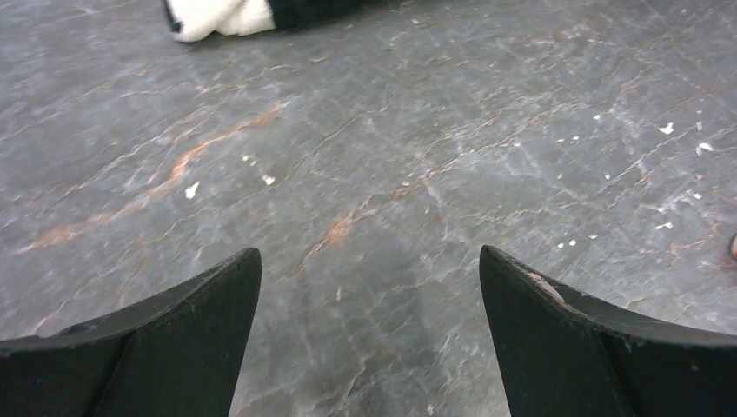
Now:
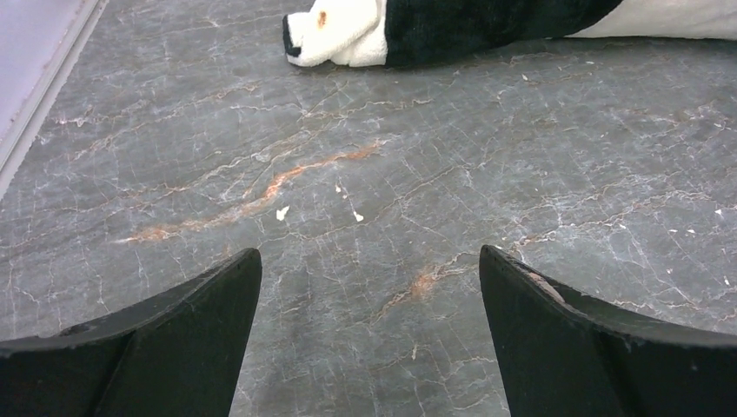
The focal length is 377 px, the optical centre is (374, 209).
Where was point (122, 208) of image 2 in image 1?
[15, 217]
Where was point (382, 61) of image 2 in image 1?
[270, 24]
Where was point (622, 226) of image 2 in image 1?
[516, 144]
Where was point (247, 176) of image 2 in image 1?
[149, 162]
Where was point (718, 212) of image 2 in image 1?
[596, 117]
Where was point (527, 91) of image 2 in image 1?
[419, 34]
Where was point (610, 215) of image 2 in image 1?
[505, 137]
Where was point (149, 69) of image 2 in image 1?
[21, 68]
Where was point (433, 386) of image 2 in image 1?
[359, 320]
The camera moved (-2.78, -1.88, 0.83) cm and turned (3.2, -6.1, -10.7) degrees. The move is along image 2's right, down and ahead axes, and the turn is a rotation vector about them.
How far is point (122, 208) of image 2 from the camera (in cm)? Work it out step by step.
Same point in image 1: (15, 217)
Lens distortion: small
Corrected for the turn = (15, 217) rotated by (-3.2, 6.1, 10.7) degrees = (87, 179)
Shift in x = 87 − 122 = -35 px
Pixels from centre = 87 − 374 = -287 px
Depth = (focal length × move right − pixels from centre × move ahead) / shift = (377 × (-2.78) − (-287) × 0.83) / (-35) = (-1048.06 − (-238.21)) / (-35) = -809.85 / (-35) = 23.1 cm
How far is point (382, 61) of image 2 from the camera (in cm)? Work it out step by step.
Same point in image 1: (270, 24)
Lens distortion: small
Corrected for the turn = (270, 24) rotated by (-3.2, 6.1, 10.7) degrees = (346, 41)
Shift in x = 346 − 382 = -36 px
Pixels from centre = 346 − 374 = -28 px
Depth = (focal length × move right − pixels from centre × move ahead) / shift = (377 × (-2.78) − (-28) × 0.83) / (-36) = (-1048.06 − (-23.24)) / (-36) = -1024.82 / (-36) = 28.5 cm
